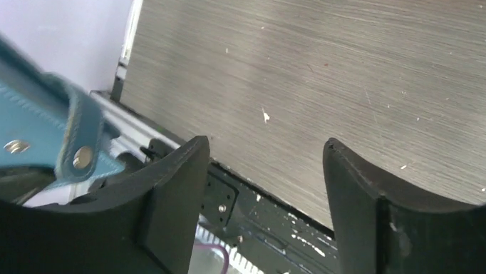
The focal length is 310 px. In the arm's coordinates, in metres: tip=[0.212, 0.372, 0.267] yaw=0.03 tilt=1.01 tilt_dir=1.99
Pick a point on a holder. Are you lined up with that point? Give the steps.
Holder: pixel (13, 118)
Spot straight below the gripper: (374, 127)
Offset right in the image ~ -0.082 m
Offset up in the image ~ 0.012 m
Image right, in the arm's axes = (cos(yaw), sin(yaw)) = (cos(0.03), sin(0.03)) = (1.000, 0.030)
Image up, in the arm's axes = (-sin(yaw), cos(yaw)) = (-0.030, 1.000)
Move = offset right * image right + offset up * image up = -0.082 * (1.000, 0.030) + 0.012 * (-0.030, 1.000) = (-0.082, 0.010) m
Target = tip + move = (0.212, 0.372) + (-0.082, 0.010) = (0.130, 0.382) m
Distance to move = sqrt((-0.082)**2 + 0.010**2) = 0.083 m
Lined up (within 0.02 m)? 0.083 >= 0.02, so no
